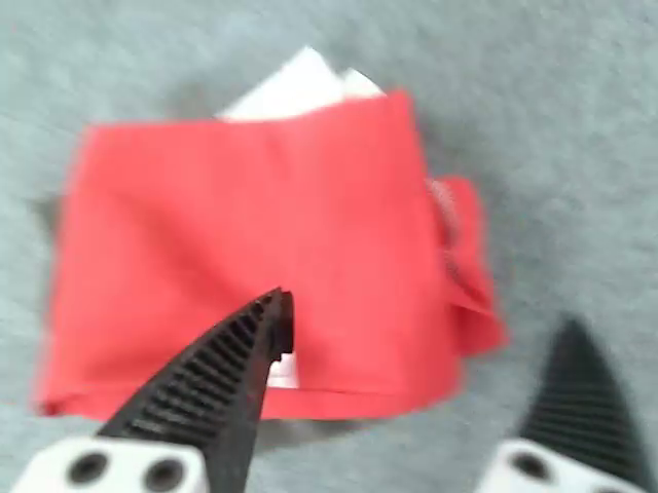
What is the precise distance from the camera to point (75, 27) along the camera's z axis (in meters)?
0.288

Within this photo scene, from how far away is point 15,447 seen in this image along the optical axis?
28.1 cm

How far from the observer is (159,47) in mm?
283

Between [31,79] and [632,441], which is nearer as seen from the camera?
[632,441]

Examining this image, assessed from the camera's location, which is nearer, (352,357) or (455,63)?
(352,357)

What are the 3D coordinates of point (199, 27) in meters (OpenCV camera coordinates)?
(-0.075, -0.129, 0.282)

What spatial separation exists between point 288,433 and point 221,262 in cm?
11.3

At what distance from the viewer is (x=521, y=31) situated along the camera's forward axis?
267mm

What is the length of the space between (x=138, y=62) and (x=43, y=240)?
12.3cm

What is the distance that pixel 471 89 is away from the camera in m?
0.267

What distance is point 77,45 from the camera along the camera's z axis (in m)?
0.287

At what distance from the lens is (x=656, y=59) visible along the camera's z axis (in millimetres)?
260

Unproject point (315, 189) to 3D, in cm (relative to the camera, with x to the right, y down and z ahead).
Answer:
(-0.4, -2.5, 22.2)

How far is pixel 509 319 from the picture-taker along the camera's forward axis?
26.1 centimetres

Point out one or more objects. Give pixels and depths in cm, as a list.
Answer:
- folded red shirt (236, 194): 22.9 cm
- white shirt (298, 82): 24.5 cm

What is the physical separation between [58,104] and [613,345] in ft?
1.152

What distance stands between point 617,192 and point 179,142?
23.6 cm

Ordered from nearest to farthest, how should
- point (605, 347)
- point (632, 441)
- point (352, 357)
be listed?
point (632, 441) → point (352, 357) → point (605, 347)
